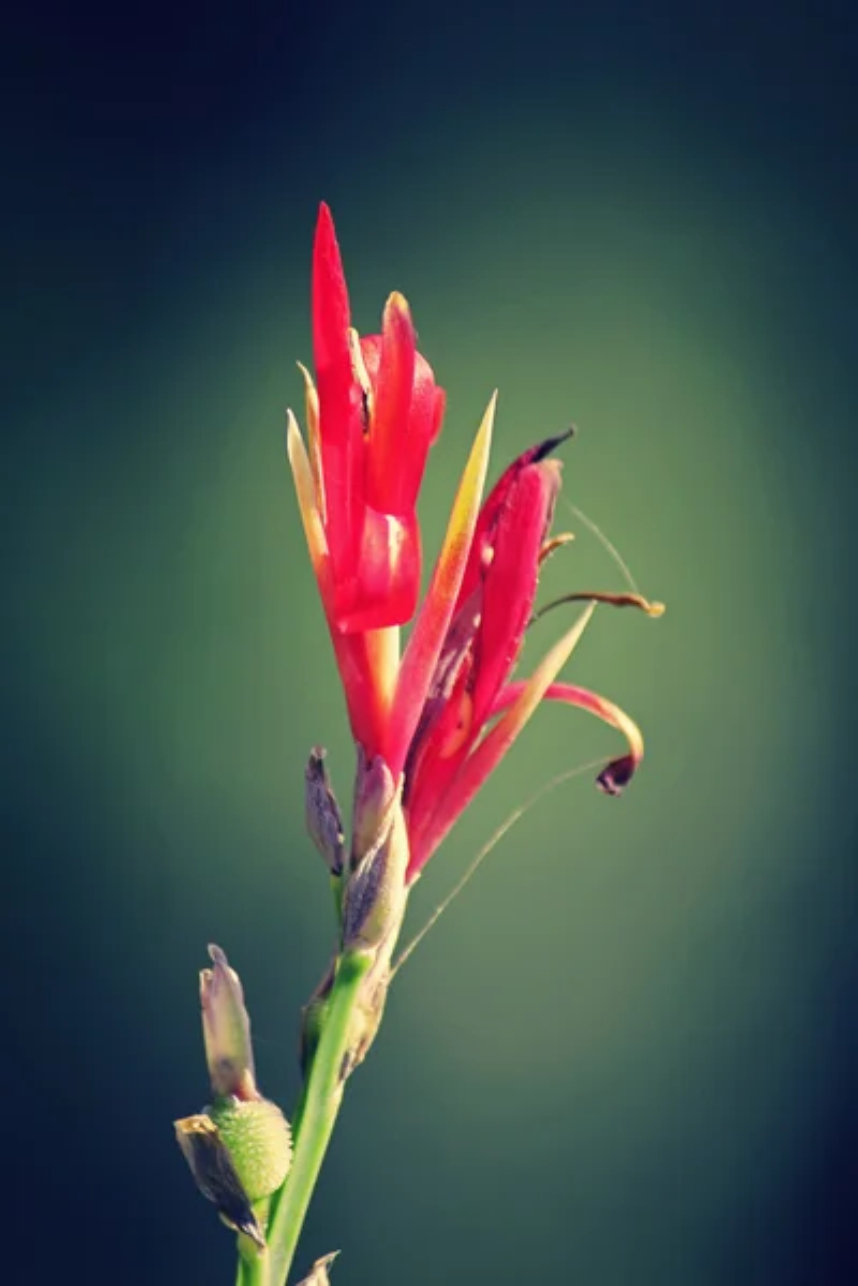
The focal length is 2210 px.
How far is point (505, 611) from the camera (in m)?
0.270
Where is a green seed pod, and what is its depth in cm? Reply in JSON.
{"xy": [256, 1143], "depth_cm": 25.6}
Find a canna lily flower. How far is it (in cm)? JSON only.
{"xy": [468, 586], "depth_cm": 27.5}
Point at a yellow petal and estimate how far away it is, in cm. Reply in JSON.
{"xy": [305, 496], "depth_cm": 26.8}
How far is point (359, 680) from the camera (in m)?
0.270
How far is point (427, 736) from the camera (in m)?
0.273
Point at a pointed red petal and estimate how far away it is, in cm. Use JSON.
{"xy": [335, 397], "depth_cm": 26.6}
